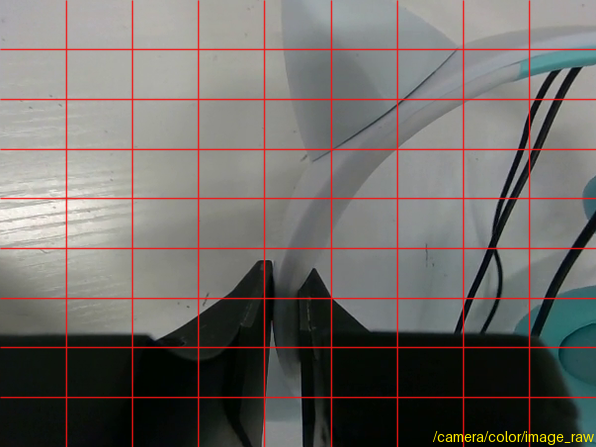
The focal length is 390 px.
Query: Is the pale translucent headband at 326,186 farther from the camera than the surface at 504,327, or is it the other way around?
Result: surface at 504,327
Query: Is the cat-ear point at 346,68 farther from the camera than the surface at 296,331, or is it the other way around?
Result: surface at 296,331
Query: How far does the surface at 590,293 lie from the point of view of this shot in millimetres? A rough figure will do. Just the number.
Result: 167
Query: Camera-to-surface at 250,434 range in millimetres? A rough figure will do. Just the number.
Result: 89
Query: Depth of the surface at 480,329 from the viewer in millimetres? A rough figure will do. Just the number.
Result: 221
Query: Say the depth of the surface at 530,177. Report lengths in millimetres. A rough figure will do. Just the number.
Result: 220
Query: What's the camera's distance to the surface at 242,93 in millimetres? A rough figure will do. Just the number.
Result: 162
